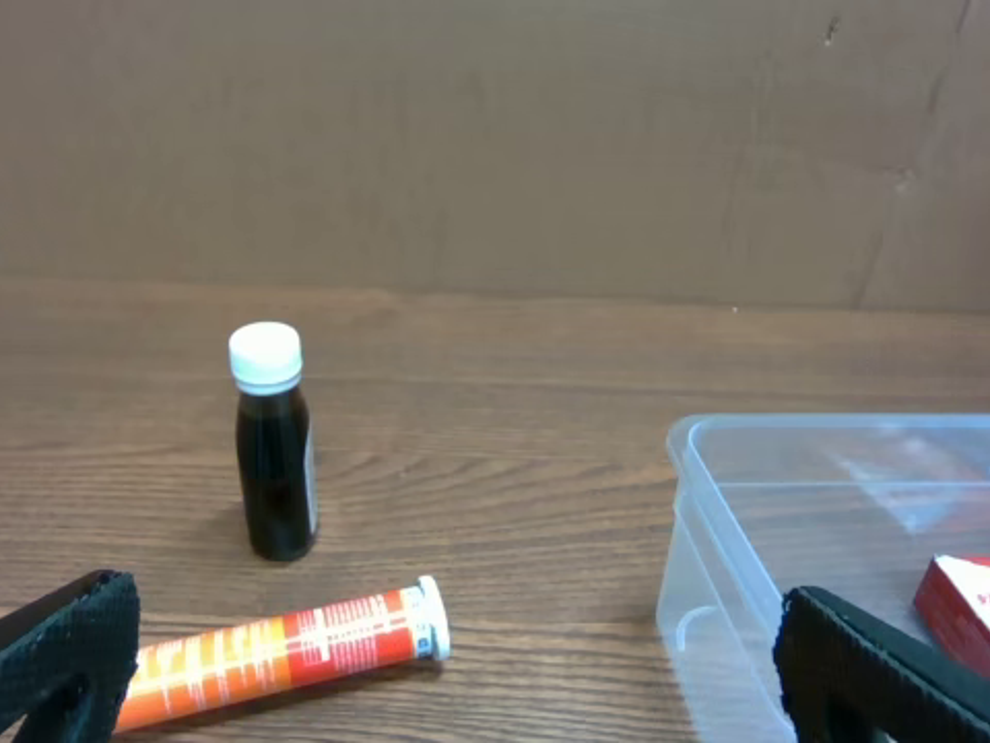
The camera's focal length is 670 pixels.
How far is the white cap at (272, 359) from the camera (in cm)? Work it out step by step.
True span ≈ 2.9 cm
Endpoints: (232, 359), (302, 359)
Apparent span = 302 - 232 = 70 px
Distance from the camera = focal length * true span / apparent span = 670 * 2.9 / 70 = 27.8 cm
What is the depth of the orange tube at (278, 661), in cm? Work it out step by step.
True span ≈ 2.6 cm
Endpoints: (269, 620), (284, 688)
Apparent span = sqrt((284 - 269)^2 + (688 - 620)^2) = 70 px
Distance from the camera = focal length * true span / apparent span = 670 * 2.6 / 70 = 24.9 cm
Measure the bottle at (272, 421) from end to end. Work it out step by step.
True span ≈ 11.6 cm
Endpoints: (263, 322), (285, 560)
Apparent span = sqrt((285 - 263)^2 + (560 - 322)^2) = 239 px
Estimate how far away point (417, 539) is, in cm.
34.4
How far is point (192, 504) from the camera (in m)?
0.358
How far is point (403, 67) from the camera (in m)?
0.525
